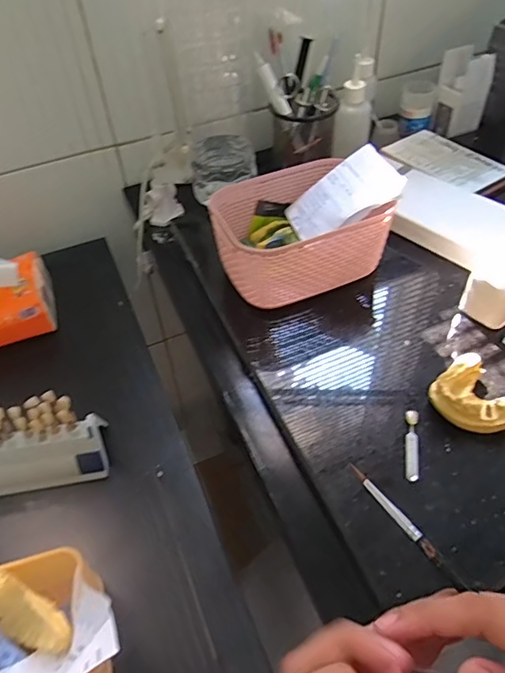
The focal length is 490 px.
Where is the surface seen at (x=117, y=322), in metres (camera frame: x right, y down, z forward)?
(-0.164, -0.018, 0.596)

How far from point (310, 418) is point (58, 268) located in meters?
0.411

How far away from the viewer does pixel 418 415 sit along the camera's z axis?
408 mm

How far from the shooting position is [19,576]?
13.83 inches

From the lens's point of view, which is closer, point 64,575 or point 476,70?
point 64,575

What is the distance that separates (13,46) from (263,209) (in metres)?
0.359

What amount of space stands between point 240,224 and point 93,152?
10.54 inches

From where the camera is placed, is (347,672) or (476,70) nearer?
(347,672)

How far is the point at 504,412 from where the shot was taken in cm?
38.5

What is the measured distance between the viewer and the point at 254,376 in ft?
1.535

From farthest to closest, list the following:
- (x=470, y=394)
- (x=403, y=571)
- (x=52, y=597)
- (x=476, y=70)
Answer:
(x=476, y=70) → (x=470, y=394) → (x=52, y=597) → (x=403, y=571)

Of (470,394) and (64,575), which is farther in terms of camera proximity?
(470,394)

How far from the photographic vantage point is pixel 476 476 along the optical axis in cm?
37.8

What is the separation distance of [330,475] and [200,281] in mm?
265

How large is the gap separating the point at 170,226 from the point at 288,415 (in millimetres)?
314

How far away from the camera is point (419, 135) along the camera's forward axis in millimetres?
709

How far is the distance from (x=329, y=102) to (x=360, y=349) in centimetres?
33.9

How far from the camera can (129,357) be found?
0.565 metres

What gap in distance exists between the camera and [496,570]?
0.338 meters

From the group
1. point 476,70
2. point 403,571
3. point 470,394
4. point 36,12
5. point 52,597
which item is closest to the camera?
point 403,571

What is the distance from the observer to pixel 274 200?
0.534 m

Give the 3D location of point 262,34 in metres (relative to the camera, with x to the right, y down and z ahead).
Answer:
(0.012, -0.391, 0.619)

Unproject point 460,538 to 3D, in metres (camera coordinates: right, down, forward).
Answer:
(0.141, 0.137, 0.350)
